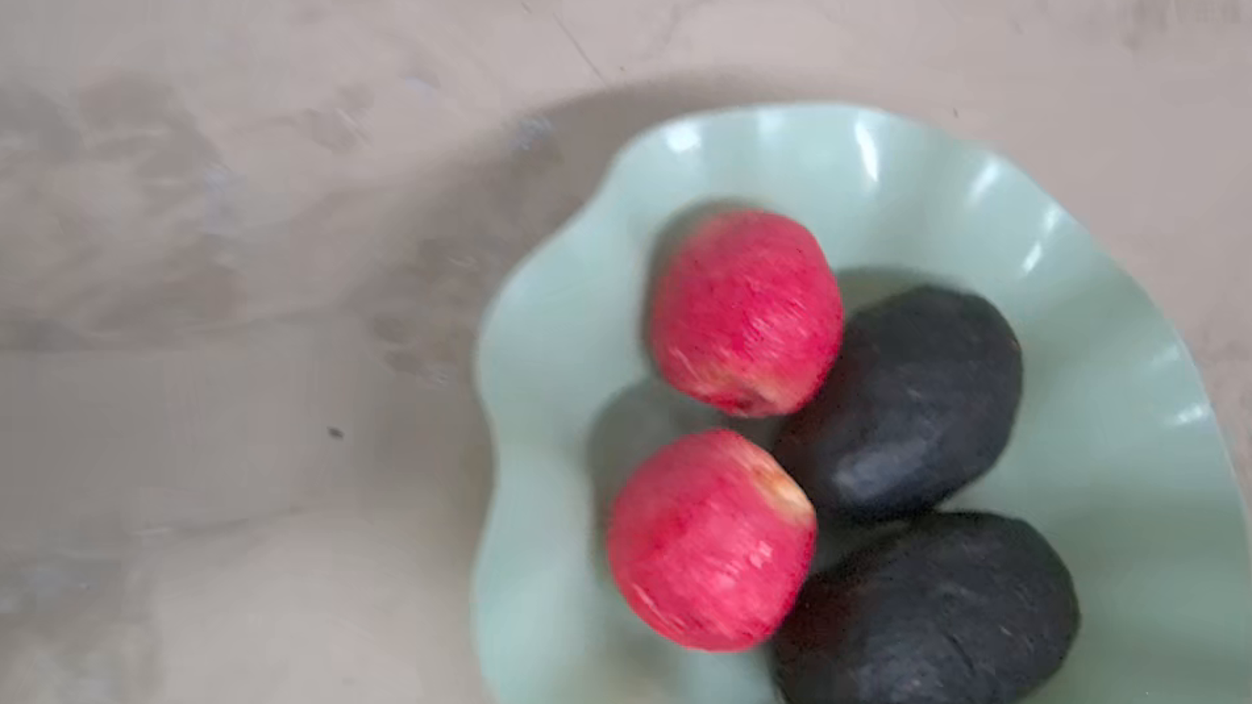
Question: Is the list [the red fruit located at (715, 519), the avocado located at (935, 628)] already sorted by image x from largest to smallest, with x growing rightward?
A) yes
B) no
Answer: B) no

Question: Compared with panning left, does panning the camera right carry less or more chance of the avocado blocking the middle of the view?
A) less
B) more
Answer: B) more

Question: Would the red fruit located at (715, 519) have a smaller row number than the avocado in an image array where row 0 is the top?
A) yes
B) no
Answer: A) yes

